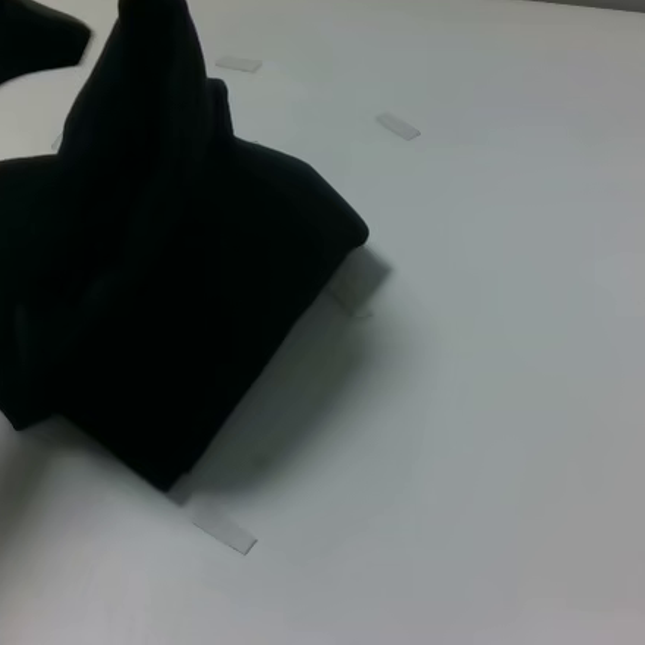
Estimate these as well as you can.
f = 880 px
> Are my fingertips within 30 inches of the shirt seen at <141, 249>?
yes
